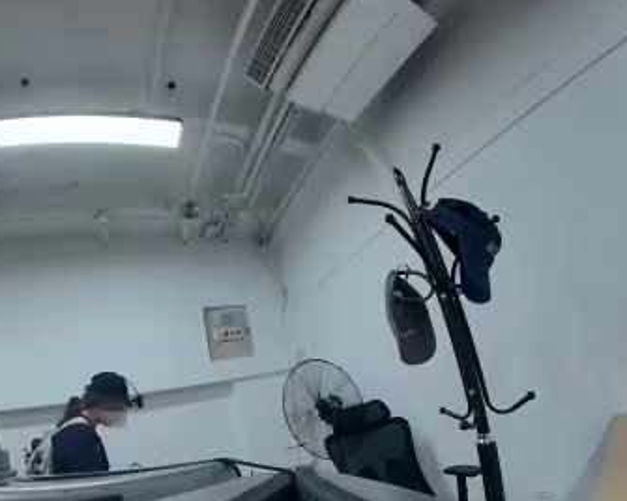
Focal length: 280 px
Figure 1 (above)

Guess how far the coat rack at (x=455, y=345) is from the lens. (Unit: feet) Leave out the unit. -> 2.2
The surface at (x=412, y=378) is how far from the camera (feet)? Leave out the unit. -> 5.7
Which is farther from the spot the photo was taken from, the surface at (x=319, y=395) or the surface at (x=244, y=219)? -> surface at (x=244, y=219)
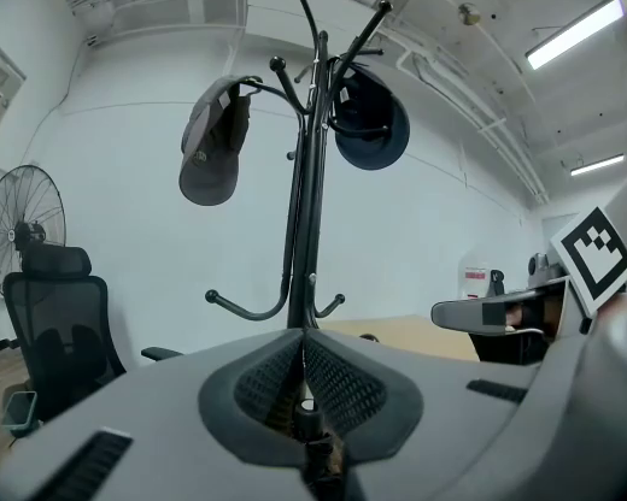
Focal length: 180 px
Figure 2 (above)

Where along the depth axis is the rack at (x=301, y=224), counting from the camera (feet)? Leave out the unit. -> 0.9
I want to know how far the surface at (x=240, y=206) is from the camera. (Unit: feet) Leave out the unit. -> 3.4
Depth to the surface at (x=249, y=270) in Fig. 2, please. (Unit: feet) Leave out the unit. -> 3.4
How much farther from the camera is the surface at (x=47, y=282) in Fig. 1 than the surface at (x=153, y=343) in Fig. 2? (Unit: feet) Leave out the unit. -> 4.5
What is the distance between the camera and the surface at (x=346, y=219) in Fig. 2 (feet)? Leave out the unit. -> 4.1
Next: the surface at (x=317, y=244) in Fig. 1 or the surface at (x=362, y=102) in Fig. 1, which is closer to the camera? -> surface at (x=362, y=102) in Fig. 1
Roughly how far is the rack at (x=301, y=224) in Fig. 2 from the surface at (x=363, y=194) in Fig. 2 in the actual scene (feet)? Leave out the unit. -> 3.9
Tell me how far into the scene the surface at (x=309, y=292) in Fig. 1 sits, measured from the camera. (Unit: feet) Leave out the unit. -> 9.5
